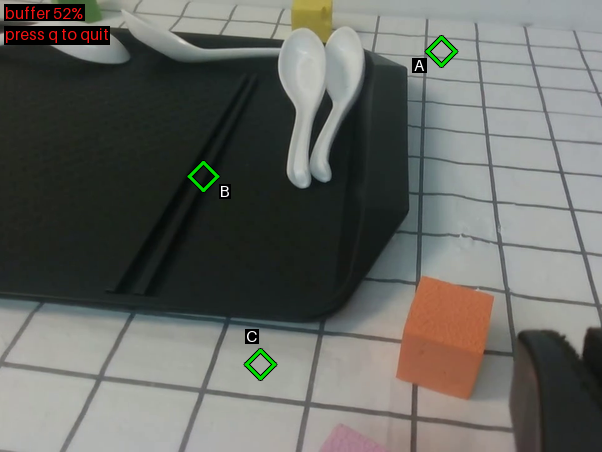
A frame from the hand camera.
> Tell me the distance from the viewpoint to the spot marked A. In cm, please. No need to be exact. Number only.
51
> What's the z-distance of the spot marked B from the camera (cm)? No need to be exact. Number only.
37
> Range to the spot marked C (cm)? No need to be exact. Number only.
27
